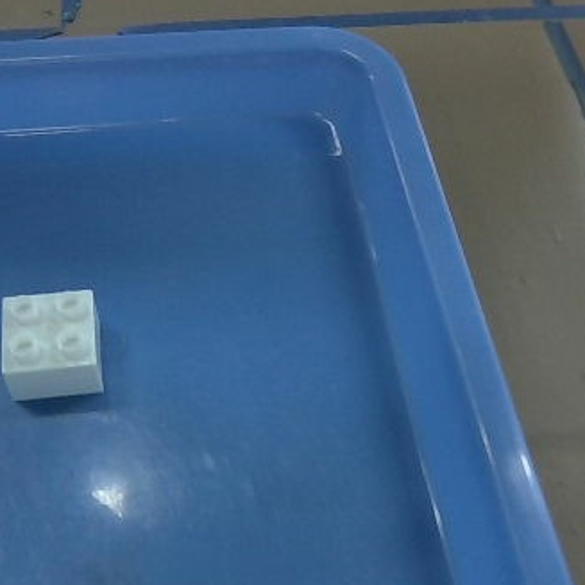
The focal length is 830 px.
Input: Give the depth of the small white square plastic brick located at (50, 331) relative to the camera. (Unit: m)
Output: 0.289 m
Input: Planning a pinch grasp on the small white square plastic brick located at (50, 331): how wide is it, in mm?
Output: 33 mm
